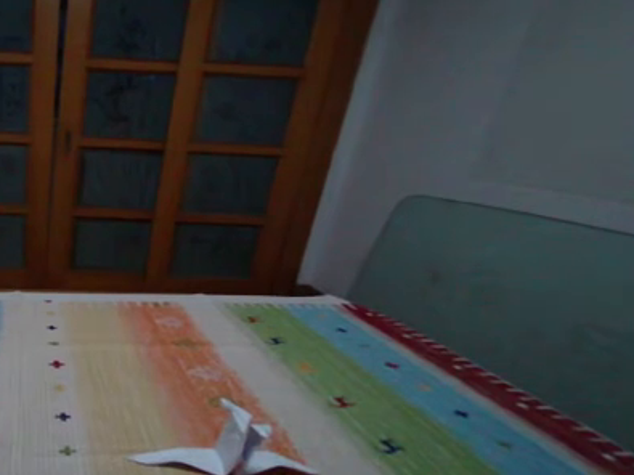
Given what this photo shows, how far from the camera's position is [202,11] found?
1998 millimetres

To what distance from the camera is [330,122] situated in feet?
8.45

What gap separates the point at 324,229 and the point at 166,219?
77.7 cm

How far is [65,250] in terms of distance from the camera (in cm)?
220.3

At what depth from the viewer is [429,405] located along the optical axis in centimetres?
78.3

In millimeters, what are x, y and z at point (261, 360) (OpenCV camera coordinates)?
(-74, 234, 772)

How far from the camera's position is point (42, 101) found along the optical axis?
1843mm

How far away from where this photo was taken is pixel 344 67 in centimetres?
245.2

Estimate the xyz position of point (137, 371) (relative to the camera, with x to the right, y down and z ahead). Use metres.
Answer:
(-0.218, 0.239, 0.646)

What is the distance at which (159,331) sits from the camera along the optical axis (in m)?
0.78

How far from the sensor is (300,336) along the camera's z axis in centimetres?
89.8

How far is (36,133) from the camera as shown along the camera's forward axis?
6.210 feet

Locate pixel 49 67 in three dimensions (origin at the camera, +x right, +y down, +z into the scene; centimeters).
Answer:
(-98.9, -92.6, 179.7)
